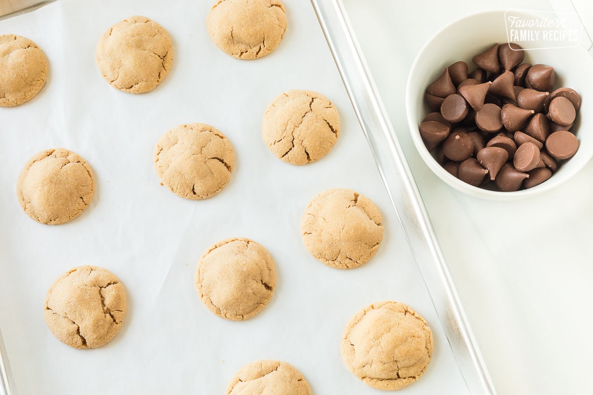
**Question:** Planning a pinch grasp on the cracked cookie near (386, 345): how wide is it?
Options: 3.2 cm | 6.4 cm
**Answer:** 6.4 cm

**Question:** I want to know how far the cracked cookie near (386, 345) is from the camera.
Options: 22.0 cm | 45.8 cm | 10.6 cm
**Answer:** 45.8 cm

